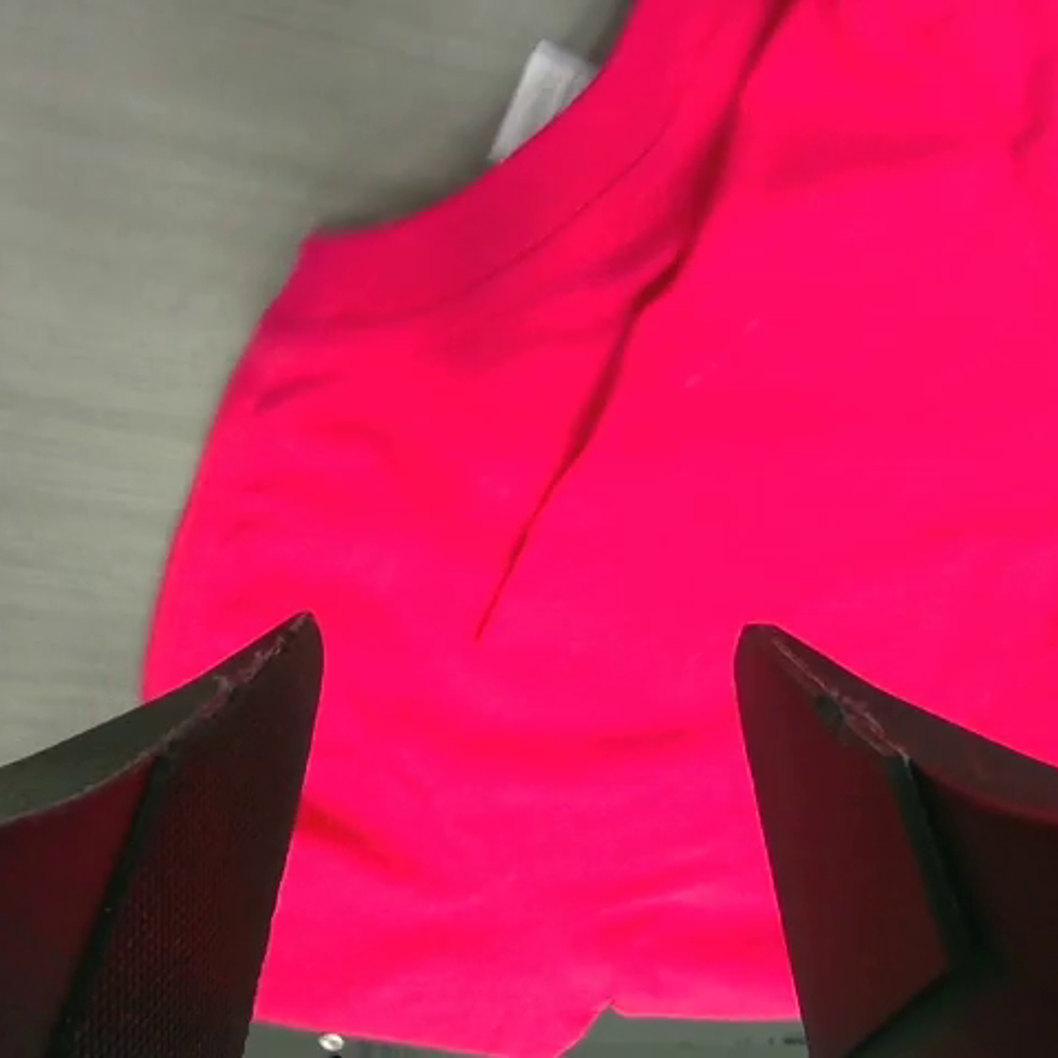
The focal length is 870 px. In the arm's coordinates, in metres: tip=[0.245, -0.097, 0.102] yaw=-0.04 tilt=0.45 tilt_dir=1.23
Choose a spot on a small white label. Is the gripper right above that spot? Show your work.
Small white label: at (556, 78)
Where the gripper would land: (491, 458)
Offset right in the image ~ 0.016 m
Offset up in the image ~ 0.090 m
Image right, in the arm's axes = (cos(yaw), sin(yaw)) = (cos(-0.04), sin(-0.04)) = (0.999, -0.040)
Image up, in the arm's axes = (-sin(yaw), cos(yaw)) = (0.040, 0.999)
Move = offset right * image right + offset up * image up = 0.016 * (0.999, -0.040) + 0.090 * (0.040, 0.999) = (0.020, 0.089) m
New position = tip + move = (0.245, -0.097) + (0.020, 0.089) = (0.265, -0.008) m
Distance to move = sqrt(0.020**2 + 0.089**2) = 0.091 m
Lined up (within 0.02 m)? 0.091 >= 0.02, so no
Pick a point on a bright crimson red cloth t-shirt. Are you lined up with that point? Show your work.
Bright crimson red cloth t-shirt: at (845, 336)
Where the gripper would land: (491, 458)
Offset right in the image ~ 0.093 m
Offset up in the image ~ 0.031 m
Image right, in the arm's axes = (cos(yaw), sin(yaw)) = (cos(-0.04), sin(-0.04)) = (0.999, -0.040)
Image up, in the arm's axes = (-sin(yaw), cos(yaw)) = (0.040, 0.999)
Move = offset right * image right + offset up * image up = 0.093 * (0.999, -0.040) + 0.031 * (0.040, 0.999) = (0.094, 0.027) m
New position = tip + move = (0.245, -0.097) + (0.094, 0.027) = (0.339, -0.070) m
Distance to move = sqrt(0.094**2 + 0.027**2) = 0.098 m
Lined up (within 0.02 m)? 0.098 >= 0.02, so no
